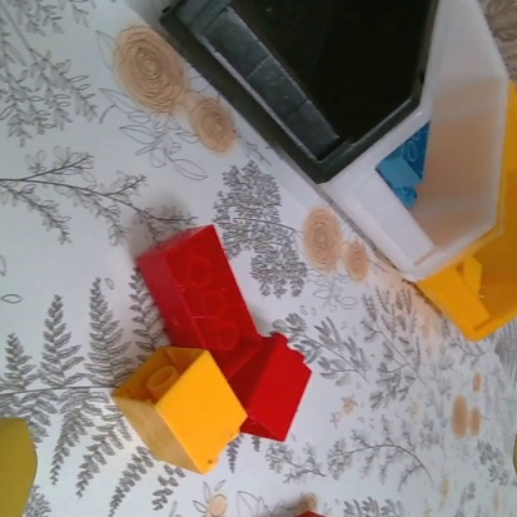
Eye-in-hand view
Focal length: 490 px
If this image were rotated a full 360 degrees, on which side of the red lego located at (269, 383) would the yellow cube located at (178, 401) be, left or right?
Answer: left
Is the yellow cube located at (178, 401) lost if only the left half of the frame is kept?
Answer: no
